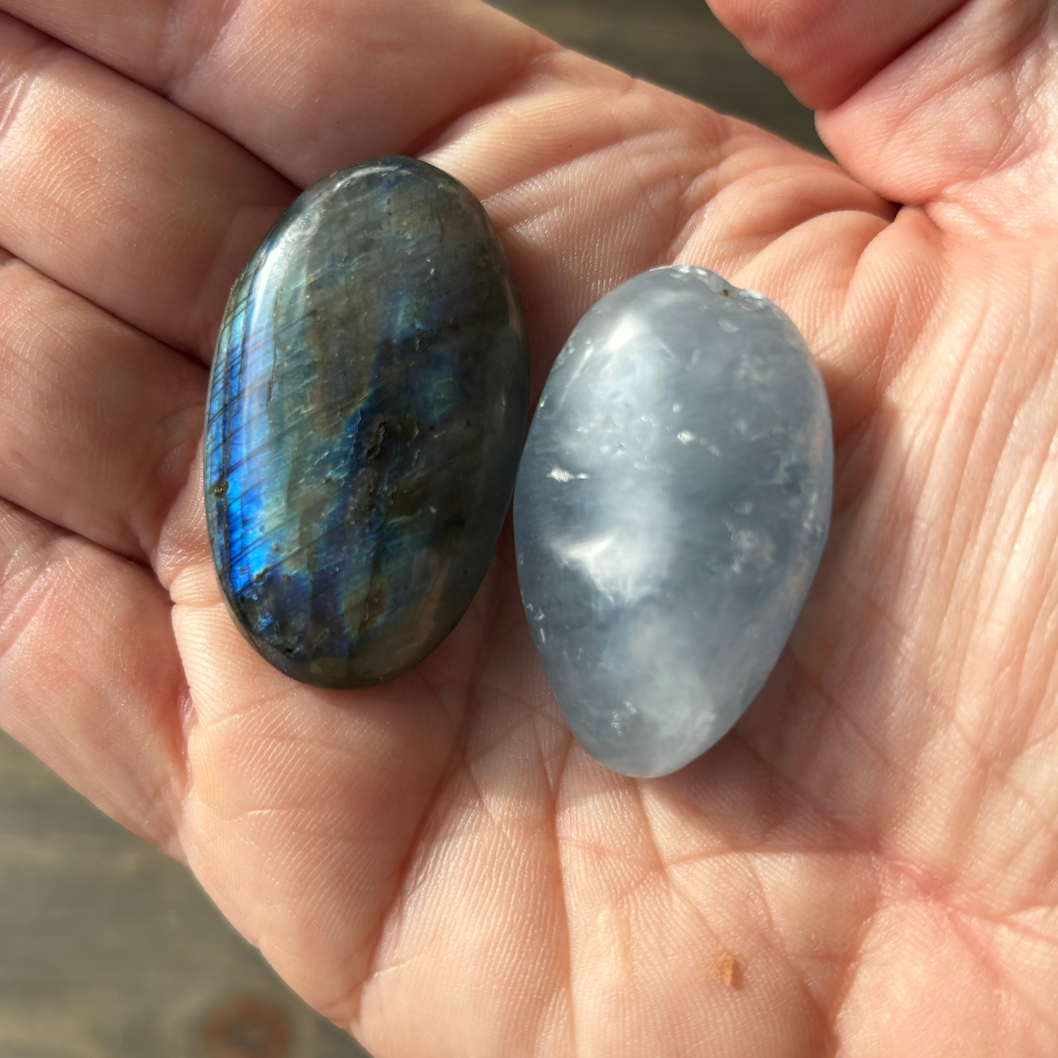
Hey, which is nearer the camera, the spot at column 125, row 128 or the pale blue stone seen at column 671, row 512?
The pale blue stone seen at column 671, row 512

Hey, which is nearer the camera, the spot at column 25, row 116 or the spot at column 615, row 661?
The spot at column 615, row 661

Distance between the oval polished stone seen at column 366, row 424 and the pale blue stone seen at column 671, row 512 please
Roughly 2.8 cm

